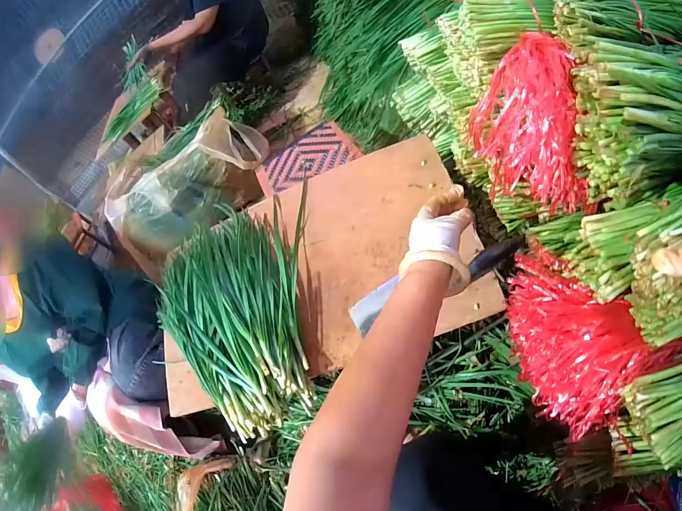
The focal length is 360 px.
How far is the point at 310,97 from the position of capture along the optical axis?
1.550m

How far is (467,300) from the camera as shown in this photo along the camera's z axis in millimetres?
494

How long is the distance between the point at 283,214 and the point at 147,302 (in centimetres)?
49.9

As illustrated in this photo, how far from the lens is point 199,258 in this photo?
0.701 m

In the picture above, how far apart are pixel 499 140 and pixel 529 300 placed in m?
0.196

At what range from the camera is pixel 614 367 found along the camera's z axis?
0.279 metres

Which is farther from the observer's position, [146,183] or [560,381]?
[146,183]

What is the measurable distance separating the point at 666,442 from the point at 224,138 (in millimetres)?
1381

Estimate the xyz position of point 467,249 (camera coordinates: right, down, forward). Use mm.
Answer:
(191, -11, 521)

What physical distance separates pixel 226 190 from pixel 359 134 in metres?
0.544

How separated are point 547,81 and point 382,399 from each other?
36.9cm

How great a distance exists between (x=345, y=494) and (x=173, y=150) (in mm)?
1477

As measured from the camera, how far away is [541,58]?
12.93 inches

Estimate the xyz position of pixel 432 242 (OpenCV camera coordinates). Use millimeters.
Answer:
(97, -14, 369)

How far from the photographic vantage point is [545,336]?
334 millimetres

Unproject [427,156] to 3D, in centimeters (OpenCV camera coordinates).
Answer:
(15.9, -19.1, 64.8)

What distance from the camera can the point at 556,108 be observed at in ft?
1.009

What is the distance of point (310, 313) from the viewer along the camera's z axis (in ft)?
1.941

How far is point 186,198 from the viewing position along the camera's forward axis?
1.200 metres
